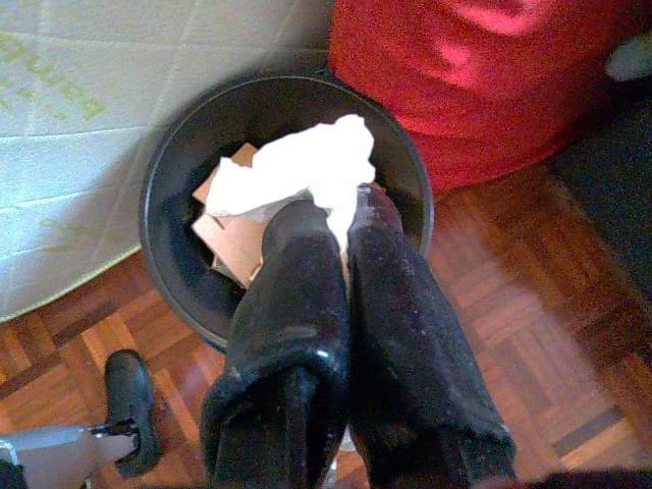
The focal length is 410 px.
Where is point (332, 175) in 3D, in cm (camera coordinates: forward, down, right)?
(9.0, -1.4, 0.2)

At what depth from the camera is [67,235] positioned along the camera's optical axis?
51.7cm

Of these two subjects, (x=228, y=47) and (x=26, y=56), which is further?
(x=228, y=47)

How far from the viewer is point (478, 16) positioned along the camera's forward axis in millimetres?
280

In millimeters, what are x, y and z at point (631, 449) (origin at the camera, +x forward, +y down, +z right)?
(633, 321, 472)

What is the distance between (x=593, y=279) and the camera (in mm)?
666

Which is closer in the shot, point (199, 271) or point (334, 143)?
point (334, 143)

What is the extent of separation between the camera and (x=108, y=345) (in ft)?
2.22

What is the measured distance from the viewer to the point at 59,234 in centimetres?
50.3

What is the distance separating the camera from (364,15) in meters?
0.31

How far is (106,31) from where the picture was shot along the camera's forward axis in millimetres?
297

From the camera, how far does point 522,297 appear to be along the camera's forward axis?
674 mm

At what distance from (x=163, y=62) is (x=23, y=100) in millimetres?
110

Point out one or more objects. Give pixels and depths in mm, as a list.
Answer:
- black round bin [182,265]: 452 mm
- crumpled white tissue [307,167]: 91 mm

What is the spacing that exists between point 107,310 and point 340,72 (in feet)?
1.79

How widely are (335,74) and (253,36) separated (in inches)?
3.47

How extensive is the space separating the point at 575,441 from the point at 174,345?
65.3 centimetres

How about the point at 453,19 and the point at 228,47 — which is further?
the point at 228,47
